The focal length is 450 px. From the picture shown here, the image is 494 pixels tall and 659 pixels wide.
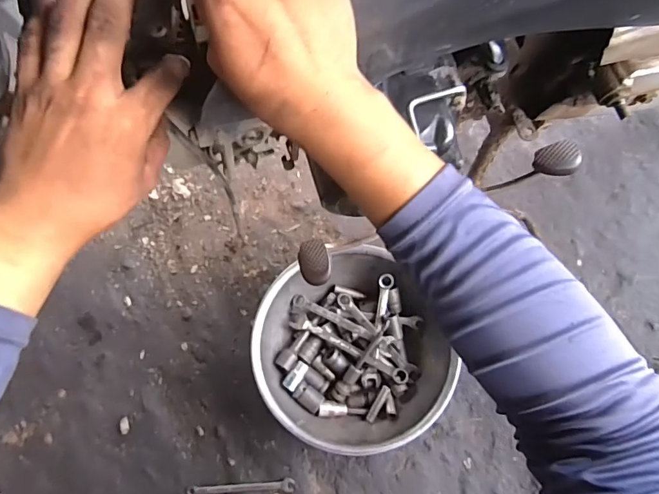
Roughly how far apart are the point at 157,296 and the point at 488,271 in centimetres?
58.4

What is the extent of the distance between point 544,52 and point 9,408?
2.711ft

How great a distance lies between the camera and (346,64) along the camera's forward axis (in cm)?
25.6

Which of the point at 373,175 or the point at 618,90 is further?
the point at 618,90

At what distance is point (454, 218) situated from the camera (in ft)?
0.80

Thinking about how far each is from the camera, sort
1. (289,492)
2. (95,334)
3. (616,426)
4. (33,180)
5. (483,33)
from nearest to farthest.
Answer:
(616,426) → (33,180) → (483,33) → (289,492) → (95,334)

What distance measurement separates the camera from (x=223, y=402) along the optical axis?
656mm

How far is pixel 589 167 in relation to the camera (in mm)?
749

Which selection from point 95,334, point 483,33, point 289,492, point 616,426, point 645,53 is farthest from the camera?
point 95,334

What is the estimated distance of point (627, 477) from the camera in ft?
0.71

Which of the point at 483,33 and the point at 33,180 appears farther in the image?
the point at 483,33

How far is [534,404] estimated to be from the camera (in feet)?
0.83

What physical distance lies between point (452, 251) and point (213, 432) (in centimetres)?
53.2

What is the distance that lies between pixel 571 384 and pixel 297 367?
0.43 meters

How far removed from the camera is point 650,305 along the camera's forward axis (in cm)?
68.1

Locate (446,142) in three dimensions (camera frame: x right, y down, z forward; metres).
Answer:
(0.092, -0.083, 0.353)

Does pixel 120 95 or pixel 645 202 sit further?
pixel 645 202

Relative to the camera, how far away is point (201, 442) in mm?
646

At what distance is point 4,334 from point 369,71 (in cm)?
27.4

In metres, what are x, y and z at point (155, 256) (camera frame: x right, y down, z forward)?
(-0.280, 0.016, 0.726)

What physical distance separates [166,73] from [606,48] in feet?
1.13

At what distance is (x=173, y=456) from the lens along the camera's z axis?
640 millimetres

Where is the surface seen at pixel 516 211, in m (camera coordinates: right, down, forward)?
(0.297, -0.056, 0.714)
